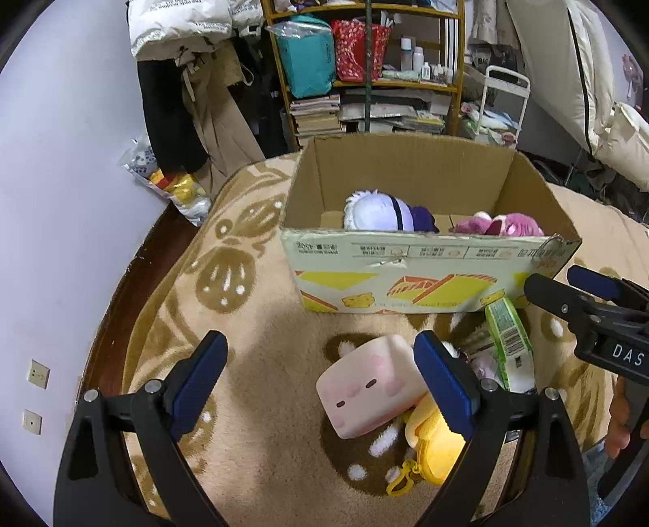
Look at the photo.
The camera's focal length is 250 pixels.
[INFO] 3D dist the spot at x=473, y=390 to the pink cube plush at x=371, y=391: 3.4 inches
[INFO] the blanket at x=264, y=365 observed depth: 8.7 inches
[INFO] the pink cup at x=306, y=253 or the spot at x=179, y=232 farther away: Not in the image
[INFO] viewer distance to the cardboard box at x=426, y=276: 6.7 inches
